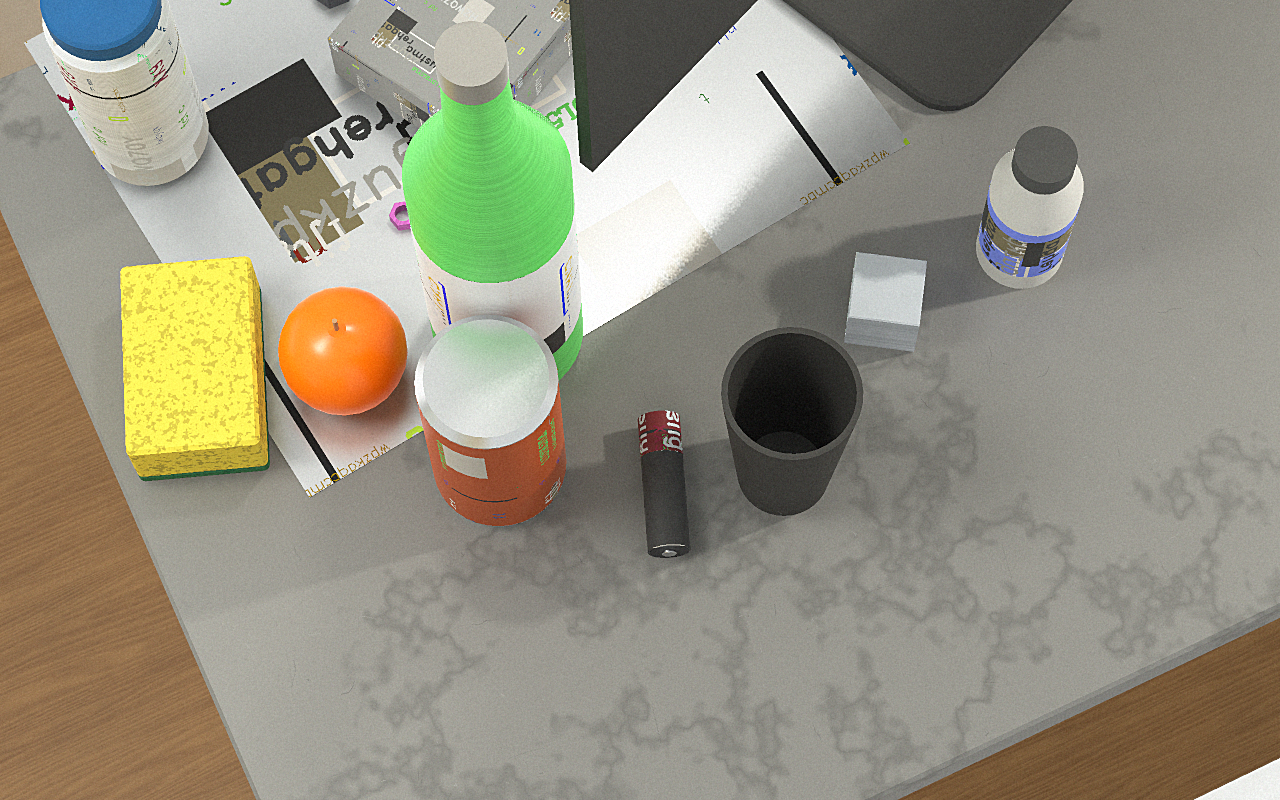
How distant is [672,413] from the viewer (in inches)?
56.55

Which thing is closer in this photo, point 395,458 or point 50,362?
point 395,458

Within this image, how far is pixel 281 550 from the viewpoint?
1.43m

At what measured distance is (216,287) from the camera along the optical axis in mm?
1437

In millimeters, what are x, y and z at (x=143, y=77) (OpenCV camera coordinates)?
(-237, -154, 1392)

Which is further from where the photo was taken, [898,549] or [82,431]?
[82,431]

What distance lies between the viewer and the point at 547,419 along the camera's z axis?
4.378ft

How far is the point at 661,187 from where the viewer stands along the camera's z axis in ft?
4.92

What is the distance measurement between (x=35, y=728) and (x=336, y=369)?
0.95m

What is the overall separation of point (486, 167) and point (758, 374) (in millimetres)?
200

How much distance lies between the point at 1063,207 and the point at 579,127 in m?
0.25

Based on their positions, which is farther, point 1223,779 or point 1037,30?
point 1223,779

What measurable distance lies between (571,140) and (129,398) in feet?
0.88

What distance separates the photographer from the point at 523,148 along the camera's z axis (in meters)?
1.26

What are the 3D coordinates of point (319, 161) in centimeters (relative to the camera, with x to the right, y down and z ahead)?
(-16.6, -12.3, 150.6)

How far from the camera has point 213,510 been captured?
1.44m

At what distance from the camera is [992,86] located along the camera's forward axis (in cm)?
151.3

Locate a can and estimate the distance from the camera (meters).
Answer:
(492, 419), 1.326 meters
